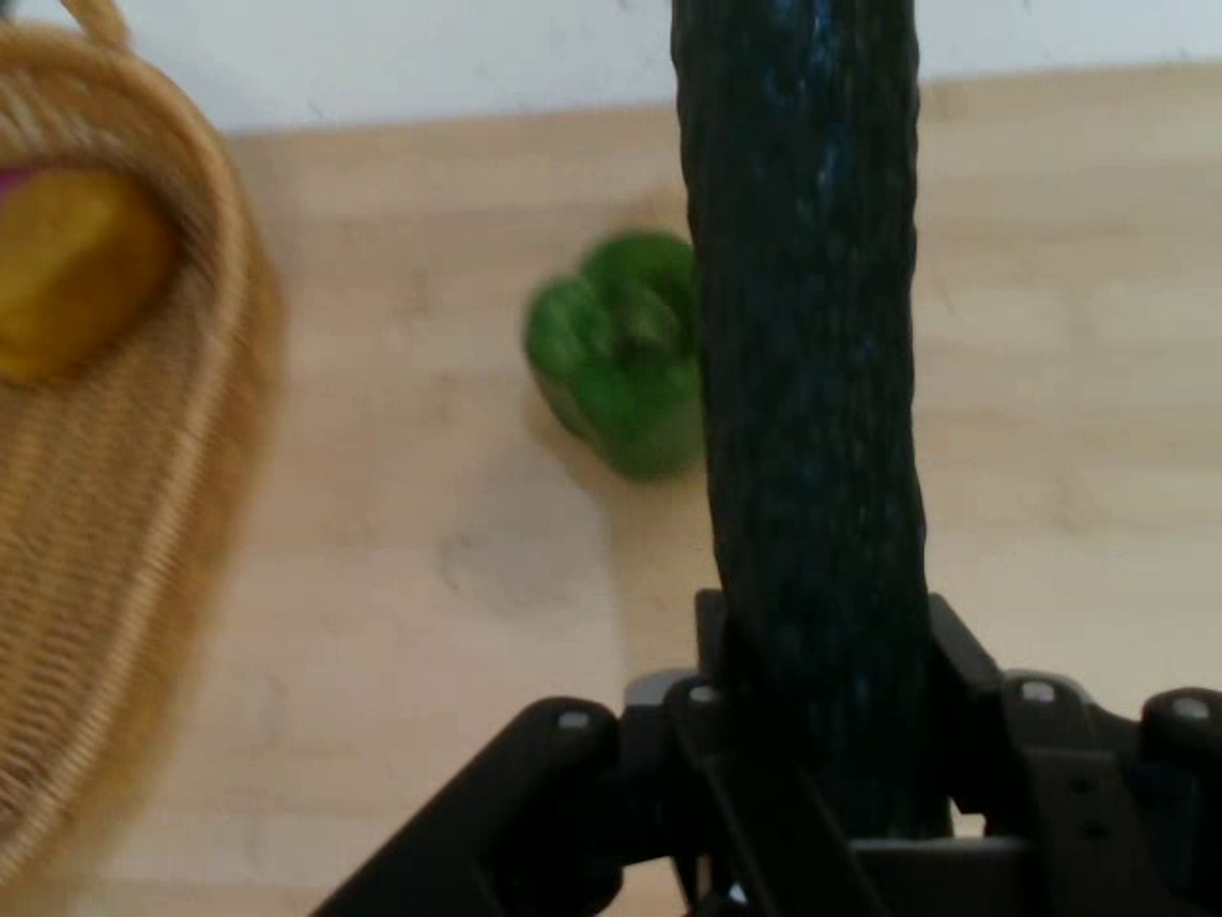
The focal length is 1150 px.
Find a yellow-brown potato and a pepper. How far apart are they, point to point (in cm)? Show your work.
Yellow-brown potato: pixel (86, 234), depth ≈ 43.4 cm
Pepper: pixel (608, 335), depth ≈ 36.2 cm
Offset across the image ≈ 19.9 cm
Depth offset = 43.4 - 36.2 = 7.2 cm
Total distance = √(offset across the image² + depth offset²) = √(19.9² + 7.2²) = 21.2 cm
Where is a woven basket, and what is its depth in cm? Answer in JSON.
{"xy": [125, 457], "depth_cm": 45.0}
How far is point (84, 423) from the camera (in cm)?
45.9
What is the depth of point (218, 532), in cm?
42.8
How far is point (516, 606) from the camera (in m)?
0.412
